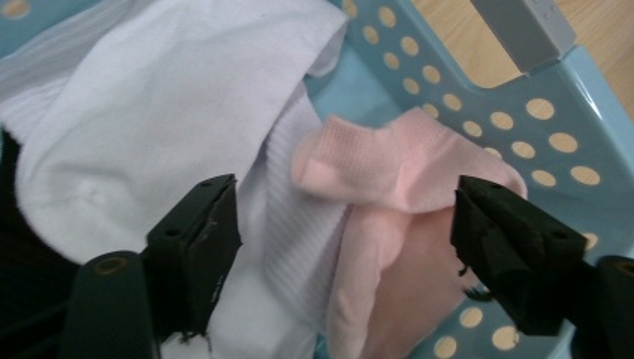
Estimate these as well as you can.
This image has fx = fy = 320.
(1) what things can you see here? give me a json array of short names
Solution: ["pink sock", "white socks", "light blue basket with round holes", "black gripper jaws", "wood-look surface"]
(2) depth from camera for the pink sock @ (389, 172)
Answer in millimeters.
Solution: 132 mm.
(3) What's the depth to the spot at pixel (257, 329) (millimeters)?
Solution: The depth is 149 mm.
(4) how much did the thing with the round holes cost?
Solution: can't tell its price from a photo.
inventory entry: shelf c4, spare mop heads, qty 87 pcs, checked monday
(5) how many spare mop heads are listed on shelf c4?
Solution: 87 pcs
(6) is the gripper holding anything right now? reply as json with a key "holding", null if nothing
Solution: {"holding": null}
